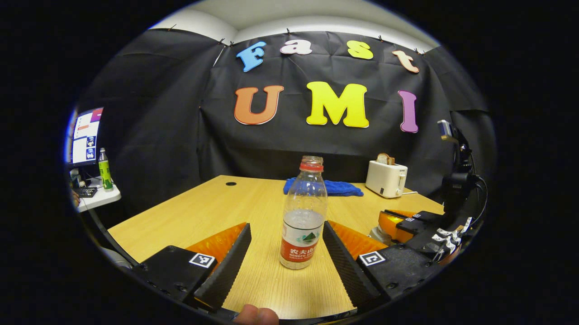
### What distance separates the spot at column 381, row 160 from the camera, in cm?
58cm

### From the camera, how far is the spot at column 306, row 166, in cm?
17cm

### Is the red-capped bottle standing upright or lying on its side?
standing upright

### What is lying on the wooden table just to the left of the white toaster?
a blue cloth

### is the table at column 217, row 205 further away than 90cm from cam
Answer yes or no.
no

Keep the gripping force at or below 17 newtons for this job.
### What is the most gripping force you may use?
17 newtons

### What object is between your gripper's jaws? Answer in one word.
Bottle

